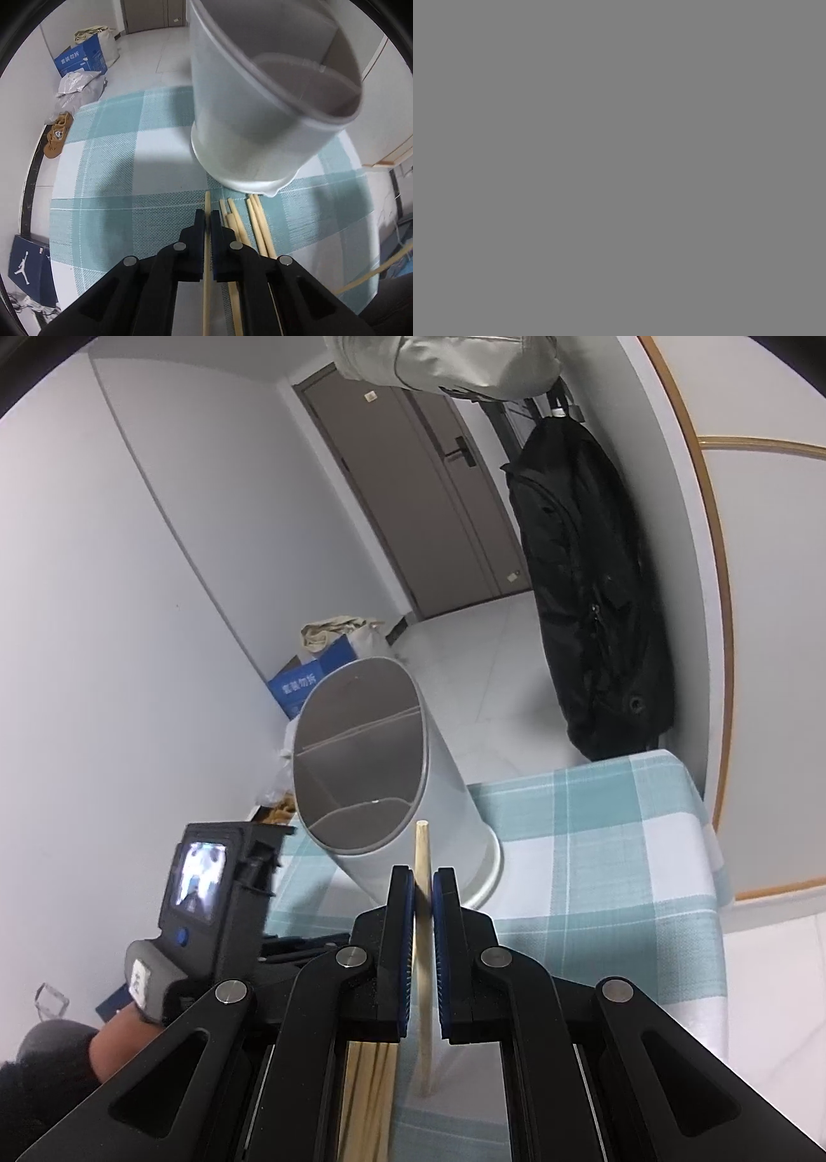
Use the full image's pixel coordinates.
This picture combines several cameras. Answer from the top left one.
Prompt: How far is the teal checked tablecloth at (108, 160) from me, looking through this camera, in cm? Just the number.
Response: 15.1

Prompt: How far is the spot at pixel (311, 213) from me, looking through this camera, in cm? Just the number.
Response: 14.3

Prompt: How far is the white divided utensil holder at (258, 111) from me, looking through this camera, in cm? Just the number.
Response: 6.2

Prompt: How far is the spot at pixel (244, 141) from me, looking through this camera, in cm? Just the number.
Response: 8.7

